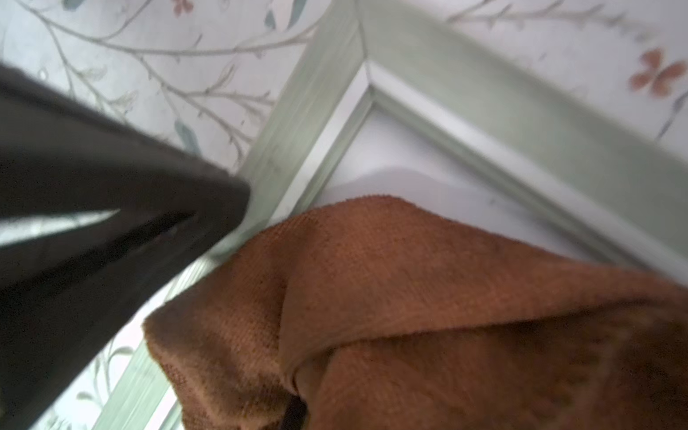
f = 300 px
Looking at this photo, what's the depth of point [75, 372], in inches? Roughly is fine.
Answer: Approx. 2 in
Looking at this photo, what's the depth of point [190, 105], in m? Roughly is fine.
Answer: Approx. 0.12 m
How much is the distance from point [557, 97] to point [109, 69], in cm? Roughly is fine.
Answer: Approx. 18 cm
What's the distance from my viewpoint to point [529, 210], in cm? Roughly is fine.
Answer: Approx. 9 cm
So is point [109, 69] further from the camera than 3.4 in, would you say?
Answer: Yes
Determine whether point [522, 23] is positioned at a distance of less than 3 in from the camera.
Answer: No
